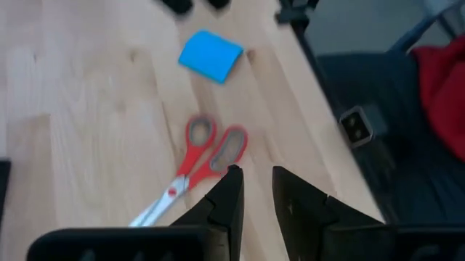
the red handle at pixel (196, 149) left/right of gripper: Left
distance, fingertips to the scissors at pixel (213, 167): 190 mm
end effector to the red handle at pixel (196, 149) axial: 178 mm
